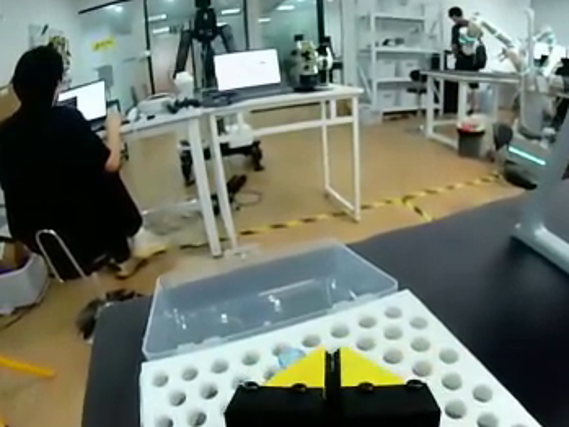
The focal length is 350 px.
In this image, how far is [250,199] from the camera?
95.07 inches

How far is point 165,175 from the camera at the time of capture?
10.412 ft

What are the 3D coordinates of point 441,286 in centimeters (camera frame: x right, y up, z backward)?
(12.3, -5.8, -25.1)

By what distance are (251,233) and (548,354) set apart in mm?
1838

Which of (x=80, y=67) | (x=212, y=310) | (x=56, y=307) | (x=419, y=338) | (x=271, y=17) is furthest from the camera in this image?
(x=271, y=17)

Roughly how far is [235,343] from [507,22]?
658.0cm

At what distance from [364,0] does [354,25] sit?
38.6cm

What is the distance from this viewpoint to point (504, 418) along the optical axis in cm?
8.7

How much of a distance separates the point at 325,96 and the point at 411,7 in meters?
3.788

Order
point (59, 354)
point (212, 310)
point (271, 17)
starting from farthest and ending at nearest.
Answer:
point (271, 17) > point (59, 354) > point (212, 310)

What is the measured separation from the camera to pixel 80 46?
4335mm

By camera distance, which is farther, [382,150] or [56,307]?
[382,150]

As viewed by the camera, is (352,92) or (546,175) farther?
(352,92)

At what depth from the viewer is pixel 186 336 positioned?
205mm

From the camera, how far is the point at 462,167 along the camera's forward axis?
2.609 metres

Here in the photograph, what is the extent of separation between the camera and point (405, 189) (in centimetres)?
229.5

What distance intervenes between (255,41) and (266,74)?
13.292 ft

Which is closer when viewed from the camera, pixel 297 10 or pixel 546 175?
pixel 546 175

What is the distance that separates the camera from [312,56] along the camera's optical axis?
1676 mm

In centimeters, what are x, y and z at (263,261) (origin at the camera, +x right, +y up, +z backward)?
(-1.6, -3.5, -25.0)

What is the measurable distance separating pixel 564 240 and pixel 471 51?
303.1cm

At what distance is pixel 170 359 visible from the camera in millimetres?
134

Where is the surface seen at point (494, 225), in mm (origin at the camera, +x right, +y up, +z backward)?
(223, -13, -321)
